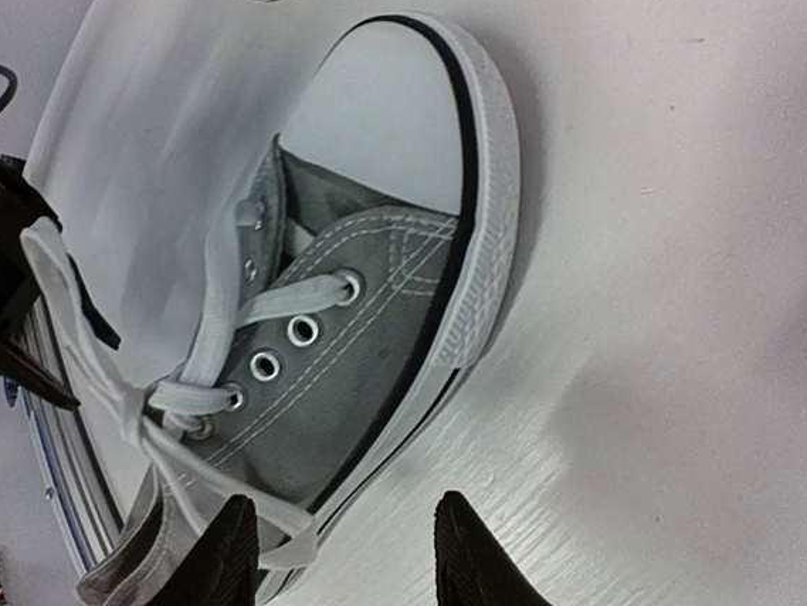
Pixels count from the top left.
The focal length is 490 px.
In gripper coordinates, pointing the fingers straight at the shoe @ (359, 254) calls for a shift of 0.1 cm to the right and 3.5 cm up.
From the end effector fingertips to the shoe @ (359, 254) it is 6.2 cm.
